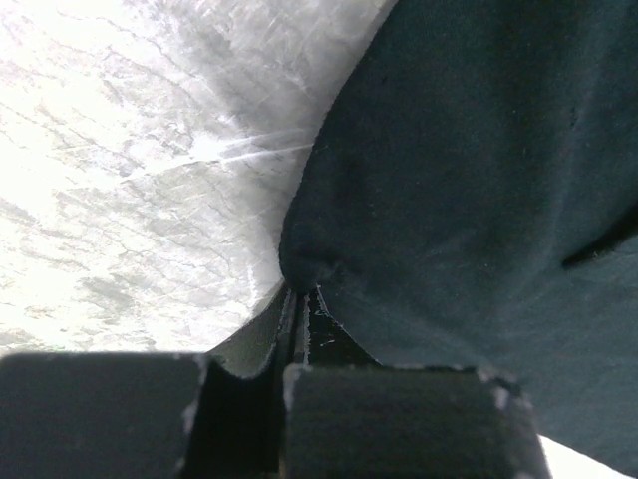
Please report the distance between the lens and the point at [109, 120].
10.1 centimetres
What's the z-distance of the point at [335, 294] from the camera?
15.6 centimetres
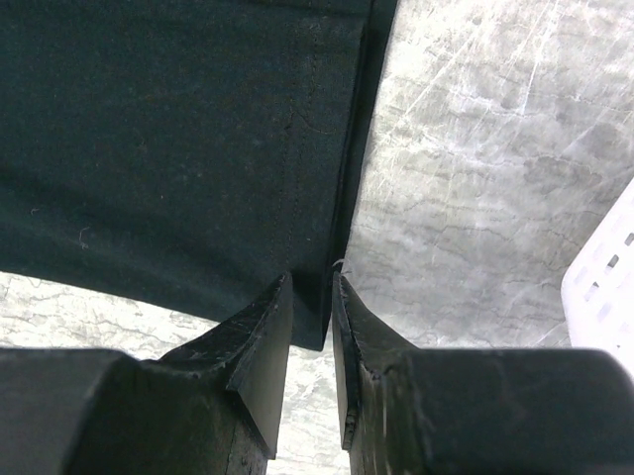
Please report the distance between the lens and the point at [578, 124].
13.8 centimetres
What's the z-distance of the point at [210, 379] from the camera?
5.8 centimetres
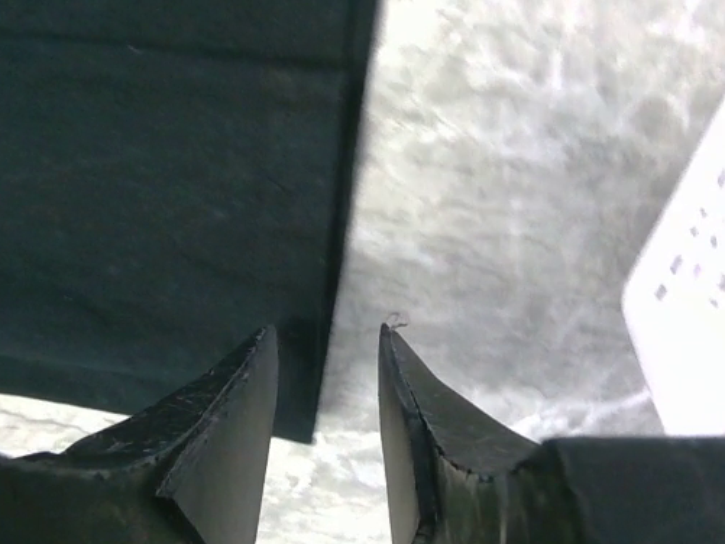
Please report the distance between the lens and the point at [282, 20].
15.2 centimetres
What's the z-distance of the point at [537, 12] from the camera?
15.8 centimetres
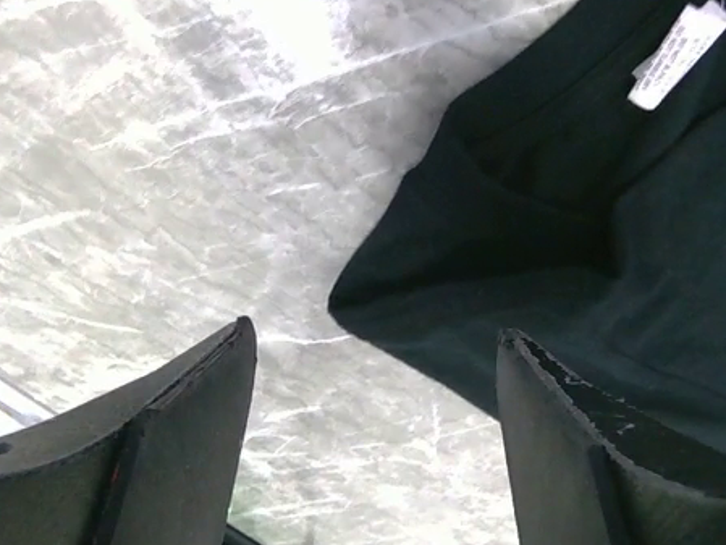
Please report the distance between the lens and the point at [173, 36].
20.2 centimetres
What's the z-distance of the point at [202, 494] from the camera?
11.4 centimetres
